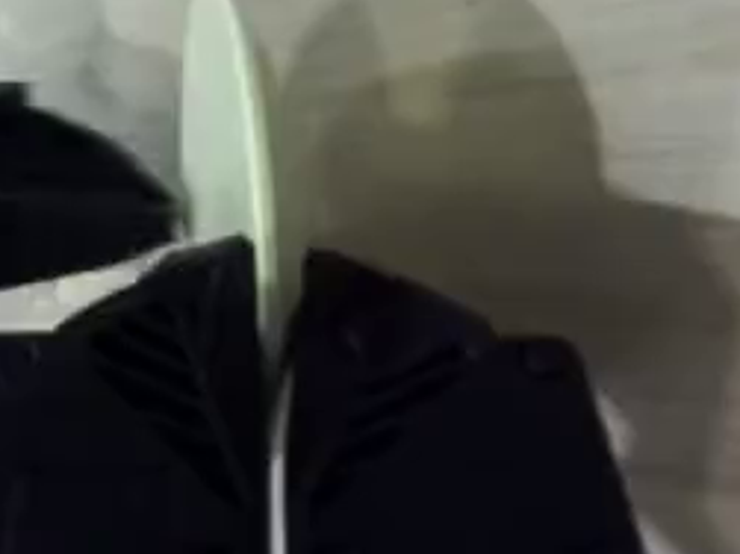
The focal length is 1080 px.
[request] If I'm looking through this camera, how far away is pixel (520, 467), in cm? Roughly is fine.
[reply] 15 centimeters.
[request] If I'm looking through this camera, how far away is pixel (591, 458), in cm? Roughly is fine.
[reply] 15 centimeters.
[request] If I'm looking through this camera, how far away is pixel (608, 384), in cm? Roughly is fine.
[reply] 26 centimeters.
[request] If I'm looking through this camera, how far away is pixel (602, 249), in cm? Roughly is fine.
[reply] 25 centimeters.
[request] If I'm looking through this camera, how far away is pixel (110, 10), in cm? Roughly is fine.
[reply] 33 centimeters.
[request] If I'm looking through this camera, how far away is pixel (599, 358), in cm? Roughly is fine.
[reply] 26 centimeters.
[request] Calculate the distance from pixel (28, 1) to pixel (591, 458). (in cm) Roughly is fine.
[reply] 28 centimeters.
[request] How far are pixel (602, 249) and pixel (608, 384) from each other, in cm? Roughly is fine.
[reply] 3 centimeters.
